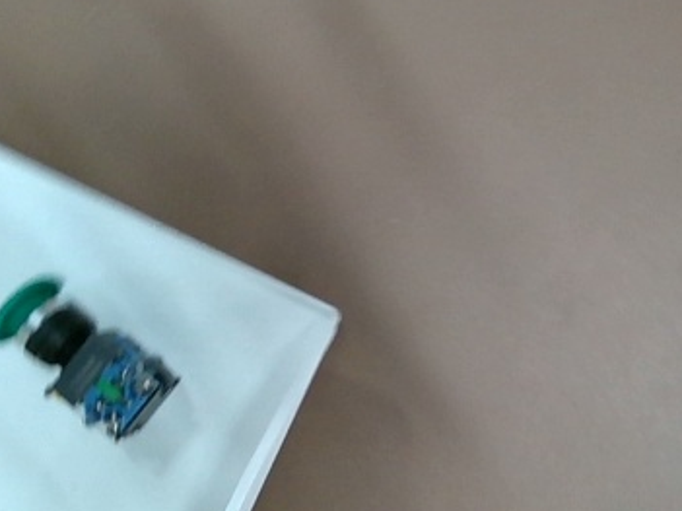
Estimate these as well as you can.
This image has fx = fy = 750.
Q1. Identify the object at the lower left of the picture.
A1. It is a push-button switch with its wiring block attached.

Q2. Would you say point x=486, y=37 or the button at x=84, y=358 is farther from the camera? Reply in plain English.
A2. Comparing how far point x=486, y=37 and the button at x=84, y=358 are from the camera, the farther is point x=486, y=37.

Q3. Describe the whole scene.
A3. A white tray or box with raised edges sits at the left on a plain brown surface, and a green-capped push-button switch with a black and blue body lies inside it. The rest of the brown surface is empty apart from soft shadows, and the image is slightly blurry.

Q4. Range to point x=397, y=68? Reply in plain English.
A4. From the viewpoint of this photo, point x=397, y=68 is 16.8 inches away.

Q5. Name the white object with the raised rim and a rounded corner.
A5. A white tray or shallow box

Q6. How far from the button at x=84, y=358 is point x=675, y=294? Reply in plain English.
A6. The actual distance between point x=675, y=294 and the button at x=84, y=358 is close to 11.9 inches.

